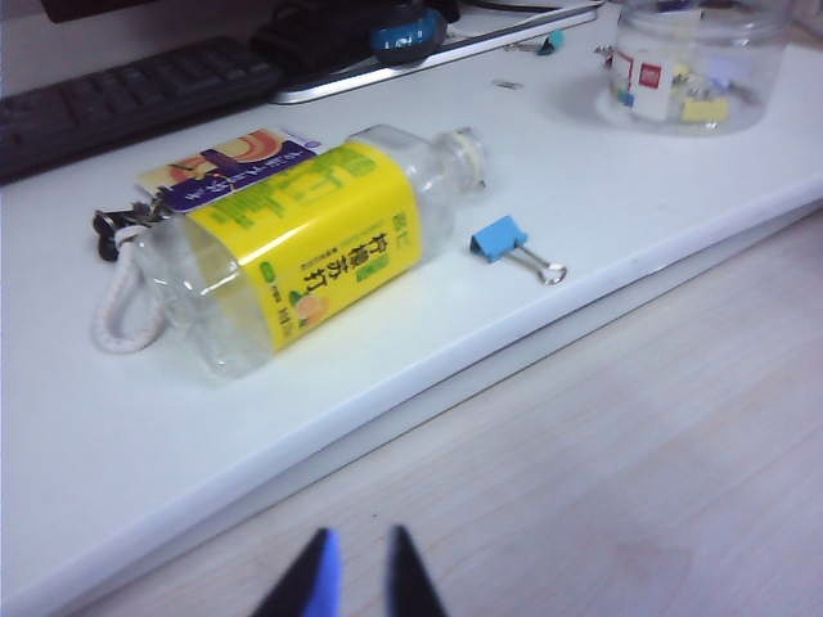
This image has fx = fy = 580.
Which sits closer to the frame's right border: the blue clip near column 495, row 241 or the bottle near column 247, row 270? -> The blue clip
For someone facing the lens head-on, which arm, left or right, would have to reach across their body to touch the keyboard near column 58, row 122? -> Left
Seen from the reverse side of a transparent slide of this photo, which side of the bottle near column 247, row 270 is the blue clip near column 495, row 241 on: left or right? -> Left
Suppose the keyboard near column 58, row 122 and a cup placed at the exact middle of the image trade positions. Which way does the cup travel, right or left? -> Left
